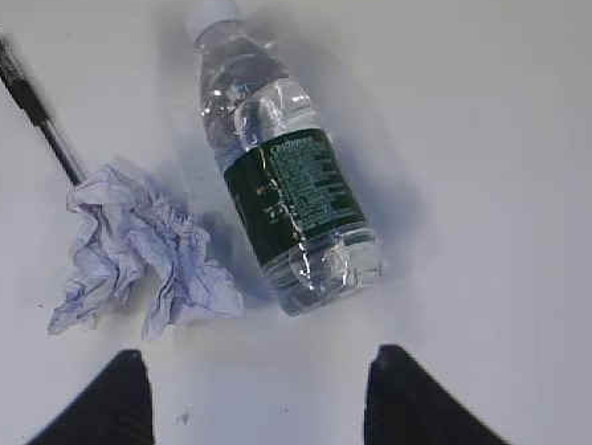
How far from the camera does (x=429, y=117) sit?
37.8cm

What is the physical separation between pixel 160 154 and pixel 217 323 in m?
0.11

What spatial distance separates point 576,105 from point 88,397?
345 millimetres

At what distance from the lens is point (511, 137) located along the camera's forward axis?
37.2 cm

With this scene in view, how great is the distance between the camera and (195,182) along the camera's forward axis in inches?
15.03

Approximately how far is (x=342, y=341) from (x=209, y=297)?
0.253 feet

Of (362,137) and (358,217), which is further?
(362,137)

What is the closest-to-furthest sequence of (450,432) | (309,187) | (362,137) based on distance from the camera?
(450,432), (309,187), (362,137)

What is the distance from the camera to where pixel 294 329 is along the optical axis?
14.25 inches

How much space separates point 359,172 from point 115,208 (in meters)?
0.14

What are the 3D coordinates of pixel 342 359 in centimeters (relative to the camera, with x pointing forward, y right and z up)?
(35.7, 2.5, -7.5)

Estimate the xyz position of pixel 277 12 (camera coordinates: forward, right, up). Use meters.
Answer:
(0.397, -0.011, 0.127)

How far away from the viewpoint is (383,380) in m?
0.10

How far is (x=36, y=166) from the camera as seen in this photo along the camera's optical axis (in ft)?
1.29

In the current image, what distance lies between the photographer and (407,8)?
39.1 centimetres

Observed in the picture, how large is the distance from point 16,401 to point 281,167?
0.681 ft

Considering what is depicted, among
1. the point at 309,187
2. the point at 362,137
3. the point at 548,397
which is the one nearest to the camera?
the point at 309,187

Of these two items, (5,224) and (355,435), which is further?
(5,224)

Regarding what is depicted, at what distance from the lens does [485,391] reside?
34.8cm

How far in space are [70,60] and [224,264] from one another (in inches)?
6.42

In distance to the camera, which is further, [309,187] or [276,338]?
[276,338]

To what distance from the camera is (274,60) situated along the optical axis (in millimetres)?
350

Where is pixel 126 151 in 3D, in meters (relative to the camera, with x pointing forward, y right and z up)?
(0.389, -0.103, 0.043)
